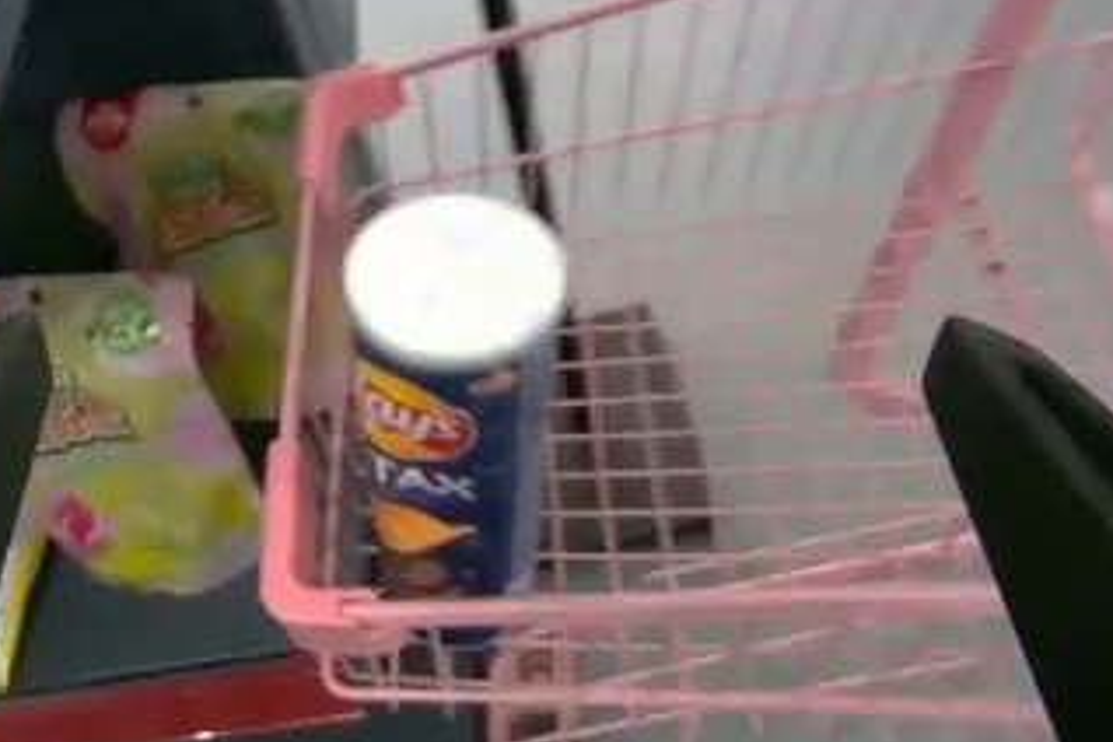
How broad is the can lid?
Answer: It measures about 6.8cm.
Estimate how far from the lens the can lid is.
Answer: Somewhere near 36.3cm.
